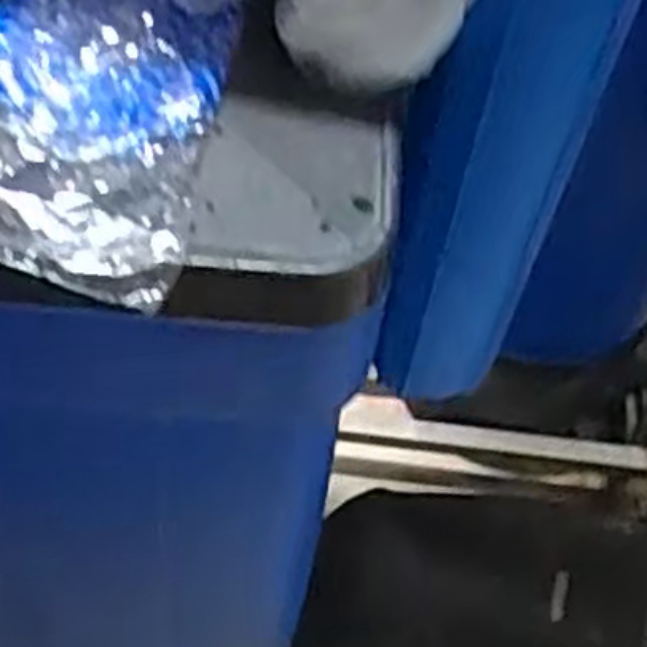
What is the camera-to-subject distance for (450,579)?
4.011ft

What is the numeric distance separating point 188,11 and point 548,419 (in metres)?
0.913

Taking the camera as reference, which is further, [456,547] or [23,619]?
[456,547]

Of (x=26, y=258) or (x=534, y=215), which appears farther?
(x=534, y=215)

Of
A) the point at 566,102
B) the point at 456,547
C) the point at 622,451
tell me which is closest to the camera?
the point at 566,102

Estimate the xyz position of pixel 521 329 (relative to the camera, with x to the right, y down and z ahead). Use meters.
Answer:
(0.208, 0.005, 1.256)

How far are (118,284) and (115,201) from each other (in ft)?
0.153

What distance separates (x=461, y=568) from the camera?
1225 mm

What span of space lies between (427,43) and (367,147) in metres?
0.060

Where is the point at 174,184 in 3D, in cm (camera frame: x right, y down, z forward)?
(-7.3, -6.9, 55.8)

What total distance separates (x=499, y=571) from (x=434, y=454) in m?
0.184

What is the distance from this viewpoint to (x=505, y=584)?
1213mm

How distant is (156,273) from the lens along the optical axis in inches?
21.21

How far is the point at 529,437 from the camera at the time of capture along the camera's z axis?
1357 millimetres

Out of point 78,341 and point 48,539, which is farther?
point 48,539

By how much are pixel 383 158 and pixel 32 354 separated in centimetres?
21.9

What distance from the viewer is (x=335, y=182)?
0.570m

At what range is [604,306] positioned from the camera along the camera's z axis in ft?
4.088

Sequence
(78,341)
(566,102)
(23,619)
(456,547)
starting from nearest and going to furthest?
(78,341), (566,102), (23,619), (456,547)

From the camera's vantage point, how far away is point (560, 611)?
1203 millimetres

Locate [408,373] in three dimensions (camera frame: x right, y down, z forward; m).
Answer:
(0.061, 0.036, 0.853)

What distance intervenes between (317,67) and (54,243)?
0.558ft

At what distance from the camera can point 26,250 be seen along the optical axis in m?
0.518
